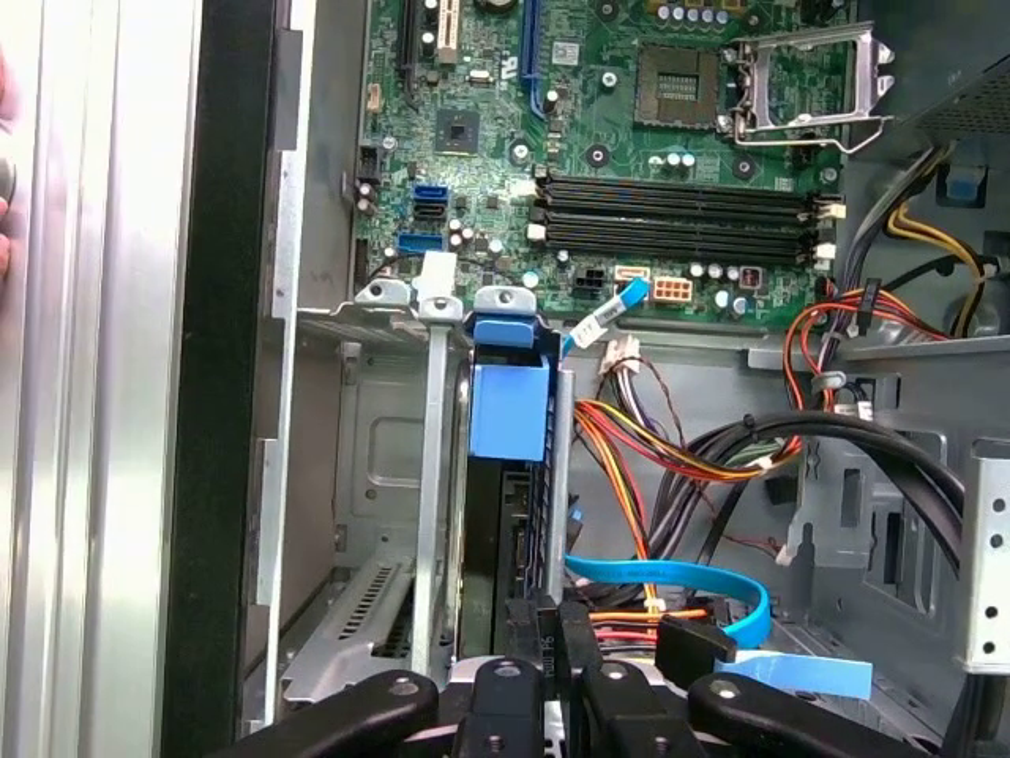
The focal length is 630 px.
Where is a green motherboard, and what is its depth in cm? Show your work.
Position in the image: (565, 114)
Edges: (363, 140), (841, 168)
Size in the image = √((841 − 363)² + (168 − 140)²) = 479 px
True size ≈ 24.5 cm
Distance from the camera = focal length × true size ÷ size in the image = 630 × 24.5 ÷ 479 = 32.2 cm
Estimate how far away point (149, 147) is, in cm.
33.3
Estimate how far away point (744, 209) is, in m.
0.313
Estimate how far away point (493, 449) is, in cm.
17.6
